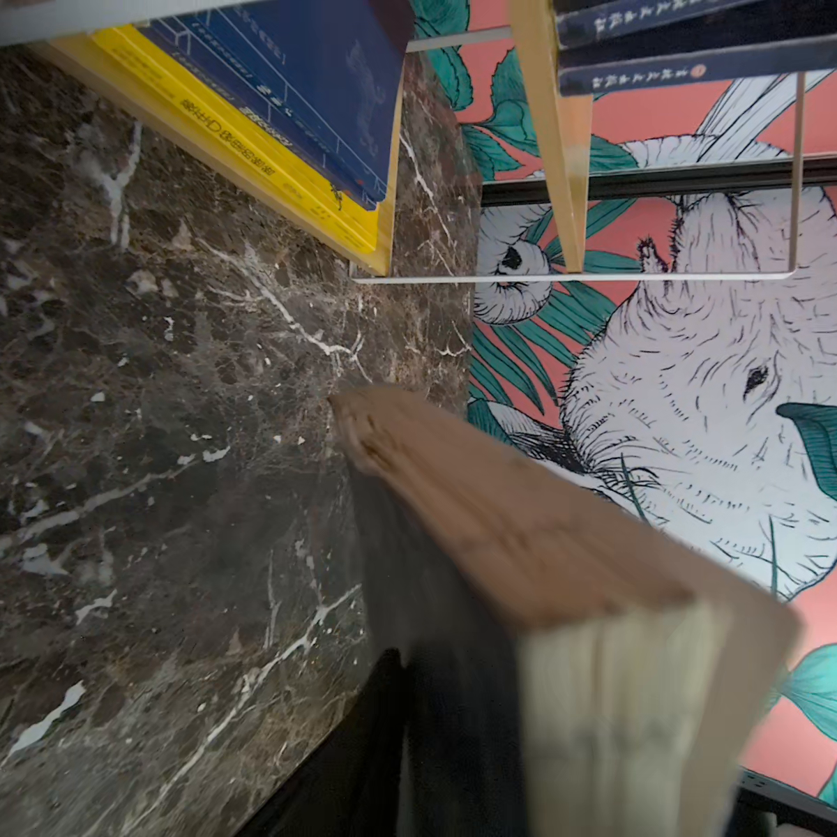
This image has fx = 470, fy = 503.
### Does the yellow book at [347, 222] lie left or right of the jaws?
left

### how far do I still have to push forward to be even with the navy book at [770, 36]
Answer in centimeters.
12.2cm

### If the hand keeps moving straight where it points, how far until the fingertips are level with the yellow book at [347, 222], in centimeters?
29.1cm

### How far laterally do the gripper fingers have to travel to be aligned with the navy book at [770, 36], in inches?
right by 4.0in

